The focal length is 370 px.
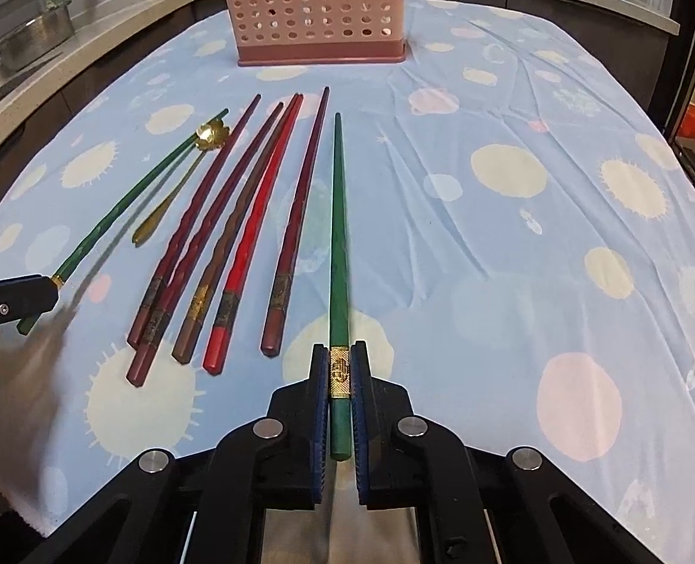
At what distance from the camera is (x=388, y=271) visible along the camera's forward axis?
174 millimetres

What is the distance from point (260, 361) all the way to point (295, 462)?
82mm

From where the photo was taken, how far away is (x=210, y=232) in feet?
0.644

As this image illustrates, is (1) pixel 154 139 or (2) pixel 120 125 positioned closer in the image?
(1) pixel 154 139

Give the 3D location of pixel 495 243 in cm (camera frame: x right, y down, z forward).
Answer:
(7.6, -1.9, 17.9)

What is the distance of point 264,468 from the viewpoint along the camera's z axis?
0.236 feet

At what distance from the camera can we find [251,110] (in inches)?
10.80

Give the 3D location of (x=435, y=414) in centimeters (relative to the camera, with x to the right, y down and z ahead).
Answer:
(3.4, 5.1, 13.3)

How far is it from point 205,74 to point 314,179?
9.89 inches

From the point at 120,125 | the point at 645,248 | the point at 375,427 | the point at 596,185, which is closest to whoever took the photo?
the point at 375,427

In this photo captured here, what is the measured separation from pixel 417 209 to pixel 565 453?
0.469ft

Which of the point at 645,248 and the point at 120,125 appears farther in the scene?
the point at 120,125

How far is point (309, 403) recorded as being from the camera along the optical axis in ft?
0.304

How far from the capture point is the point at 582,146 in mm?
228

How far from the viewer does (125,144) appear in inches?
10.68

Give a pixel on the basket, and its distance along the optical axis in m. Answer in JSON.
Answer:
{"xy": [314, 7], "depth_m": 0.281}

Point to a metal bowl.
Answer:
[35, 38]

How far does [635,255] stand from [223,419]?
0.231 m

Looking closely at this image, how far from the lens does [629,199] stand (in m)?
0.195
